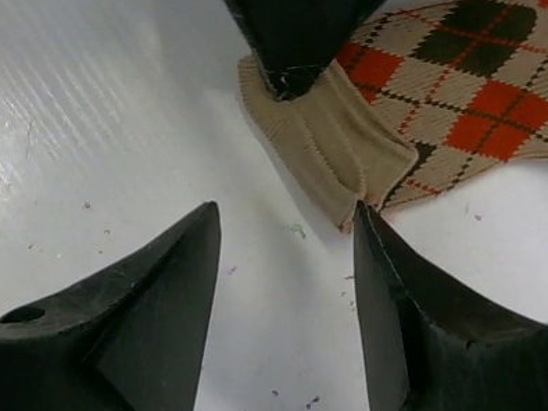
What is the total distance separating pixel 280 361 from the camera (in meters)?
0.22

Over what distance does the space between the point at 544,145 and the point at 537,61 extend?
0.04m

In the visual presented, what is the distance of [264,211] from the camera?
21.3 cm

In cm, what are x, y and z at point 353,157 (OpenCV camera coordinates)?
(2.9, -1.7, 19.6)

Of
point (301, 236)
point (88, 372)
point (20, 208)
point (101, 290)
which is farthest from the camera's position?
point (301, 236)

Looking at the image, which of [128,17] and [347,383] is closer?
[128,17]

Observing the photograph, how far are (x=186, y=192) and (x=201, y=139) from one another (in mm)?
21

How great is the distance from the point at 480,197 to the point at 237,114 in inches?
4.36

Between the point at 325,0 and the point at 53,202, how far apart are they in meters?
0.12

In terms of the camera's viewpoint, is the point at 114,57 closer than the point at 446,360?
No

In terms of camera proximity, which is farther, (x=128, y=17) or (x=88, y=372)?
(x=128, y=17)

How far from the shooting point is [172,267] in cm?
10.3

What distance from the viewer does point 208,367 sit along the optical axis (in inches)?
8.42

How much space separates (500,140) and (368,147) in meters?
0.07

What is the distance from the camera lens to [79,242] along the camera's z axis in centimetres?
20.0

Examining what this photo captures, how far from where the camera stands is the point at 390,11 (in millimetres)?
213

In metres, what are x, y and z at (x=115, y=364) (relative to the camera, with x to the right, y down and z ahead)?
(-0.021, 0.021, 0.075)

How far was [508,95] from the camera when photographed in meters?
0.22

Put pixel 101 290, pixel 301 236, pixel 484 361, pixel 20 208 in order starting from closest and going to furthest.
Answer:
1. pixel 484 361
2. pixel 101 290
3. pixel 20 208
4. pixel 301 236

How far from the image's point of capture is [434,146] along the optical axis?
0.713ft

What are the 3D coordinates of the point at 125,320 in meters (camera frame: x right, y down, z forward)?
(-0.021, 0.016, 0.079)

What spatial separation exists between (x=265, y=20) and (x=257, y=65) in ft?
0.14

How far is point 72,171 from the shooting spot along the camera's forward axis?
0.20 meters
